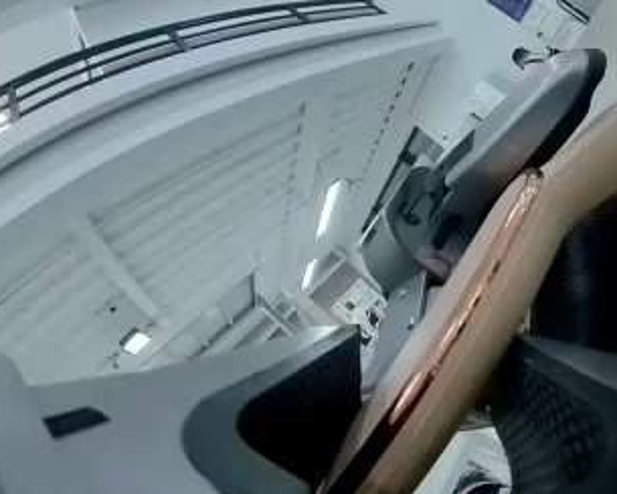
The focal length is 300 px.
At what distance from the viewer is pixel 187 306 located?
3493mm

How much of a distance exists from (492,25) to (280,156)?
2497 millimetres

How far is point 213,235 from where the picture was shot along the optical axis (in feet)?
9.641

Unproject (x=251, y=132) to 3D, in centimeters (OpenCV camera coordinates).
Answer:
(-44.9, -81.9, 226.2)

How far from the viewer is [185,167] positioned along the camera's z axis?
2.045 metres

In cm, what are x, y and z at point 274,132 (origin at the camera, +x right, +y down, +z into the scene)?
(-30.9, -89.5, 244.4)

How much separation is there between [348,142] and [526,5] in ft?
8.268

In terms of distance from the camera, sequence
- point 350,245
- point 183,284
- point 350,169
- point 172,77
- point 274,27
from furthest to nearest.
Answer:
point 350,245 > point 350,169 > point 183,284 > point 274,27 > point 172,77

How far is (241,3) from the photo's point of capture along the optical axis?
2514 millimetres

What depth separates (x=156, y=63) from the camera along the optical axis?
4.772 feet

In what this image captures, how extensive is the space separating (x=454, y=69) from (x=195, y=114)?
2819 millimetres

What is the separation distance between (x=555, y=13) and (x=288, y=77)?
98.77 inches

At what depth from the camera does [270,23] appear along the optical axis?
7.532 ft

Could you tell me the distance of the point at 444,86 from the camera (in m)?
2.992

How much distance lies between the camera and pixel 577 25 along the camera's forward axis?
1.525m

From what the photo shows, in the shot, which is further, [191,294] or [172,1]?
[191,294]

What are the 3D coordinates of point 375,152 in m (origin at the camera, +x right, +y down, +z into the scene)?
(0.942, -1.396, 4.373)

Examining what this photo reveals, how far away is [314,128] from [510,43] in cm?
215.3

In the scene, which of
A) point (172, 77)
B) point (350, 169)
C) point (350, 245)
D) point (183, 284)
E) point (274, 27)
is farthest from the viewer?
point (350, 245)

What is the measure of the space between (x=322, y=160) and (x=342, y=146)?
325 millimetres

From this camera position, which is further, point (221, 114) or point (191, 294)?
point (191, 294)

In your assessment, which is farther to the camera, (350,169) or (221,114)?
(350,169)

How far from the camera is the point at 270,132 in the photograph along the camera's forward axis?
2408mm
